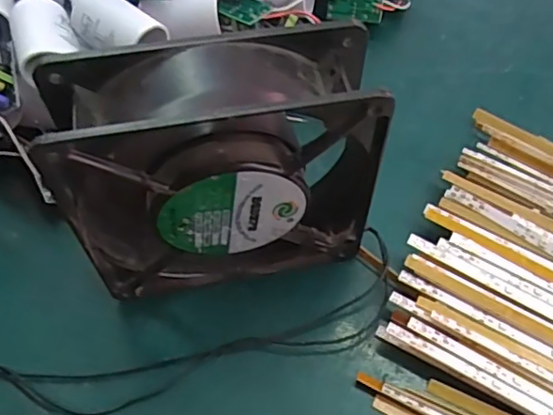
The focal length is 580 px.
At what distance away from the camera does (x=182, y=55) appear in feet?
0.666

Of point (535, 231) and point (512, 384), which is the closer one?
point (512, 384)

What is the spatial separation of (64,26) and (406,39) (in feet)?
0.687

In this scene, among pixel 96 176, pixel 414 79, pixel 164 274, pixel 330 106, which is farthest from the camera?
pixel 414 79

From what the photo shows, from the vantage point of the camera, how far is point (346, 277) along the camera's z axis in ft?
0.925

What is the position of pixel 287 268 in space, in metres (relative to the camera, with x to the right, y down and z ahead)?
(0.006, 0.030, 0.285)

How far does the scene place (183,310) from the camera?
0.913ft

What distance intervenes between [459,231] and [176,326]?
0.145 metres

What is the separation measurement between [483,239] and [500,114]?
10.1 centimetres

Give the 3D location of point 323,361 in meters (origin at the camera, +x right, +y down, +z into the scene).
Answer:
(0.022, 0.071, 0.263)

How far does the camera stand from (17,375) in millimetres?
254

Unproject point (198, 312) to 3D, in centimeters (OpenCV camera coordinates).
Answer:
(-3.7, 5.0, 27.7)

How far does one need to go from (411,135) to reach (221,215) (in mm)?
148

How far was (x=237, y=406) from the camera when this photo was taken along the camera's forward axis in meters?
0.254

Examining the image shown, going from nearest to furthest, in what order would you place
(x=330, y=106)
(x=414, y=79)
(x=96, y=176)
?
(x=330, y=106), (x=96, y=176), (x=414, y=79)

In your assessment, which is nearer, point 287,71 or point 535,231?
point 287,71

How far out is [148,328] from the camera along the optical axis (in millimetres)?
274

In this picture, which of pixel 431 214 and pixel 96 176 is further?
pixel 431 214

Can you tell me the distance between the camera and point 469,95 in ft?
1.153

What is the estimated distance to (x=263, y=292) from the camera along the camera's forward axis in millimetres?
282

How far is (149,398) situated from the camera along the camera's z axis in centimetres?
25.7

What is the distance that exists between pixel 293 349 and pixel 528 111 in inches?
8.13

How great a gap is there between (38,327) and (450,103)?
257 millimetres
